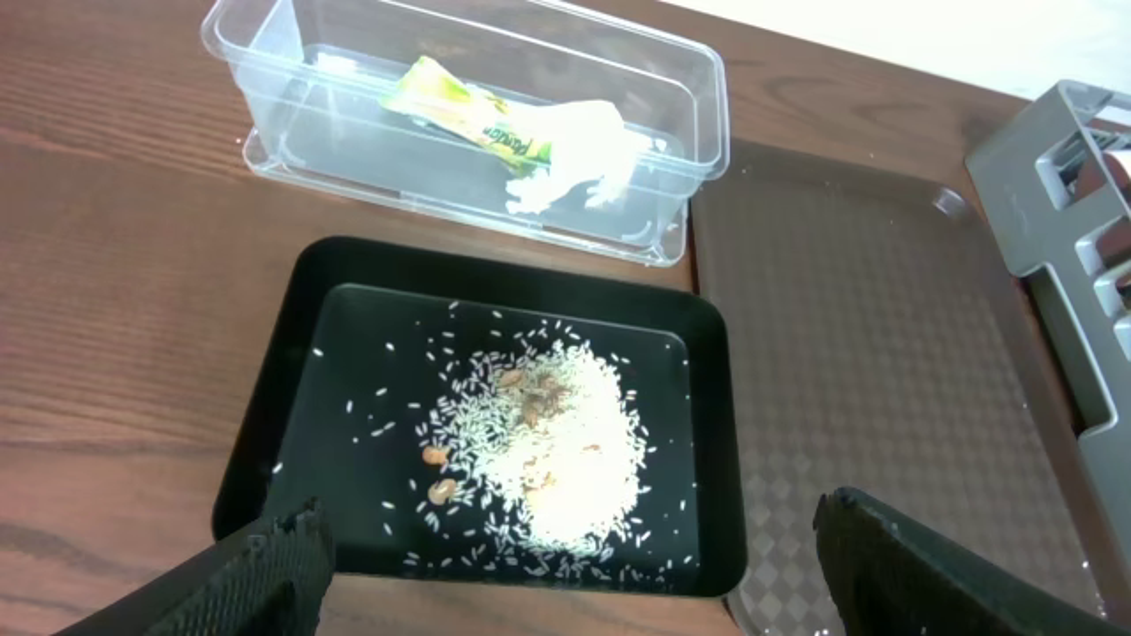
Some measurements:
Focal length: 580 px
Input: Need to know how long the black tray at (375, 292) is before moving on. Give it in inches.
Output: 11.0
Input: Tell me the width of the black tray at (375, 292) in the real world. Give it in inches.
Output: 7.3
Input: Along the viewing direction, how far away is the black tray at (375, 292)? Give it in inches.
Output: 14.7
